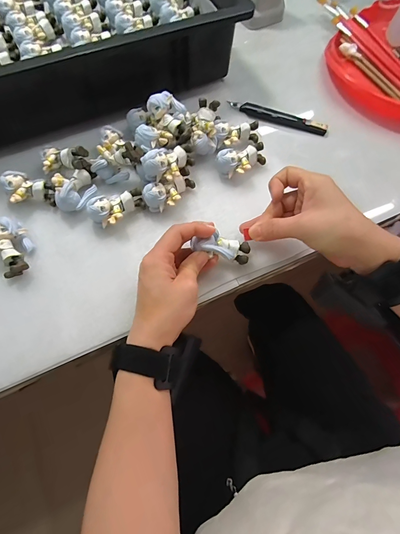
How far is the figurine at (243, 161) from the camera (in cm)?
36.2
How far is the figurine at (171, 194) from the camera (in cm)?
34.3
